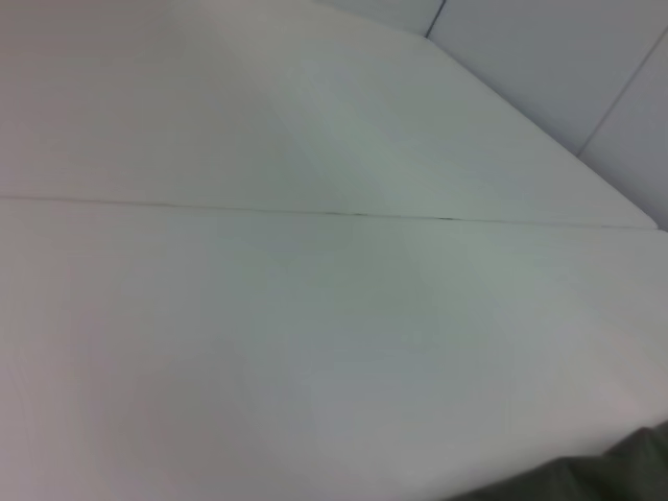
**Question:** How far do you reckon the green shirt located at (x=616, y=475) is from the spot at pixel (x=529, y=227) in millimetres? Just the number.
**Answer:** 337

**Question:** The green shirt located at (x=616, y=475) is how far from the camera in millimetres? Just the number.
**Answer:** 391

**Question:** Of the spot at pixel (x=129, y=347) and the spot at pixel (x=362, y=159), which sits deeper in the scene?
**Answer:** spot at pixel (x=362, y=159)

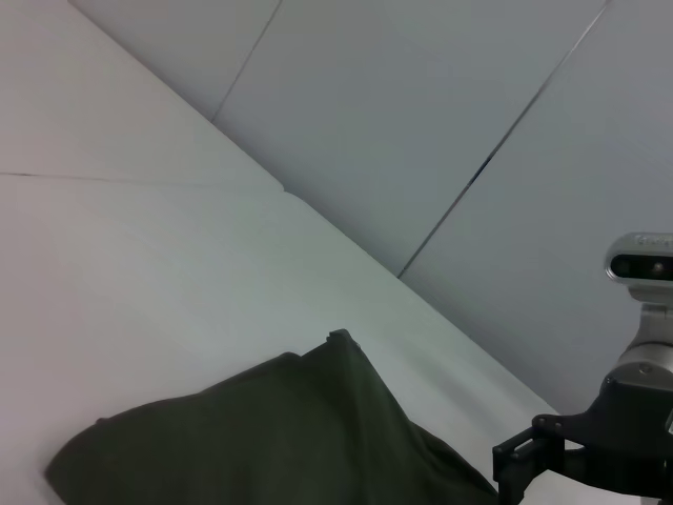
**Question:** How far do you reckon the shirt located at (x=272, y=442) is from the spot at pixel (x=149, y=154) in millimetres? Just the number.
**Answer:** 433

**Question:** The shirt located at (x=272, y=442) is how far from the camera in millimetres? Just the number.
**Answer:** 399

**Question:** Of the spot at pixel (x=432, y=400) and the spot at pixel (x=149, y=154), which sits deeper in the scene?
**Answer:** spot at pixel (x=149, y=154)

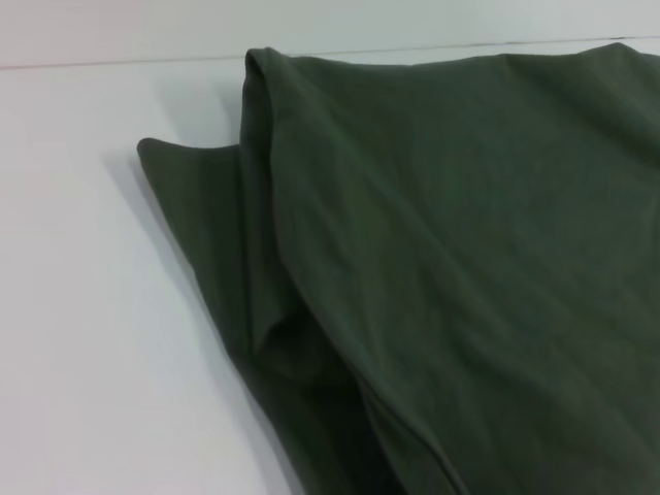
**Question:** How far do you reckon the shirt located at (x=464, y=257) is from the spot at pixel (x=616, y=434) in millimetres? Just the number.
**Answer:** 96

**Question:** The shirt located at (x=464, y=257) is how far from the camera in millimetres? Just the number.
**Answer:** 293

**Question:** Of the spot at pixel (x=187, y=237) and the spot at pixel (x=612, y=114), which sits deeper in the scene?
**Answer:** spot at pixel (x=612, y=114)

